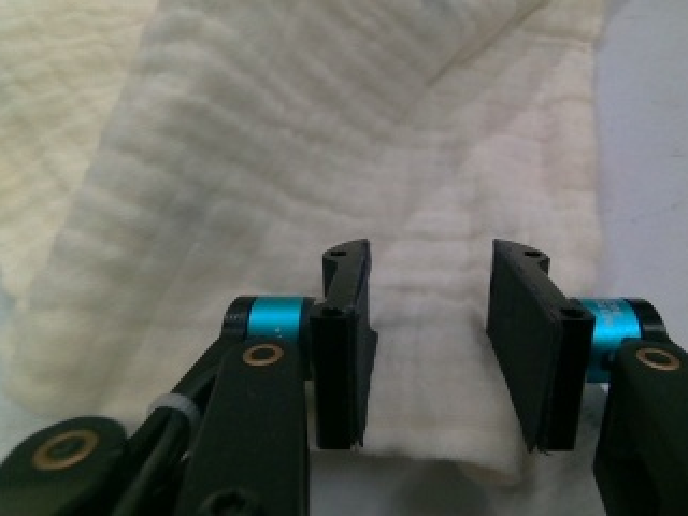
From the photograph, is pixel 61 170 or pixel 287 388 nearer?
pixel 287 388

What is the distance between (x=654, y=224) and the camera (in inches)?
4.76

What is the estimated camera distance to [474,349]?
92mm

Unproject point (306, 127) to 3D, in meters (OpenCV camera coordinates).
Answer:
(-0.009, -0.031, 0.113)

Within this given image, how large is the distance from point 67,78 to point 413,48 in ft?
0.321

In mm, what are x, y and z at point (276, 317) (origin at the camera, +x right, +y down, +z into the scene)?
(-11, 10, 80)

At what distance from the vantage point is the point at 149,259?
0.322ft

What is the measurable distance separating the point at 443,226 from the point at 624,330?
0.045 m

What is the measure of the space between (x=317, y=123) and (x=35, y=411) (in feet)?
0.271

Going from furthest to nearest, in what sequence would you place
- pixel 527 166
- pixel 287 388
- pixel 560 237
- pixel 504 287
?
pixel 527 166 → pixel 560 237 → pixel 504 287 → pixel 287 388

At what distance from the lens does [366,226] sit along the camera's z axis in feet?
0.354

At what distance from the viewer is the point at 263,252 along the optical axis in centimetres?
10.4

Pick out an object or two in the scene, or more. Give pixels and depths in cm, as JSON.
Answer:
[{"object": "cloth", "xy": [360, 162], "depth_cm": 11.8}]

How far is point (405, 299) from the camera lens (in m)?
0.098

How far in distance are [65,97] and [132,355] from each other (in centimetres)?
8.1

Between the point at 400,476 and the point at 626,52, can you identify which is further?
the point at 626,52

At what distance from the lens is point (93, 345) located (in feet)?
0.306

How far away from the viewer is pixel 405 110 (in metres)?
0.127
